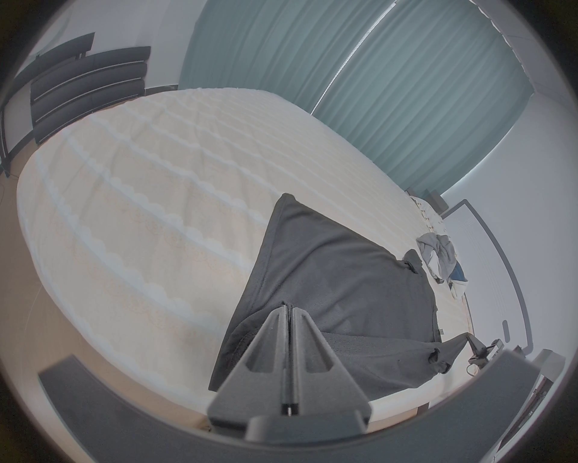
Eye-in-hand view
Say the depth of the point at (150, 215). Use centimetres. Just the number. 14.6
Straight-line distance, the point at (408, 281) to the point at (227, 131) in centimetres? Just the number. 60.5
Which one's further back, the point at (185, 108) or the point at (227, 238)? point at (185, 108)
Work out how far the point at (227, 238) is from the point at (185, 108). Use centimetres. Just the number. 41.2
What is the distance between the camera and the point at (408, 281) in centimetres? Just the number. 34.7
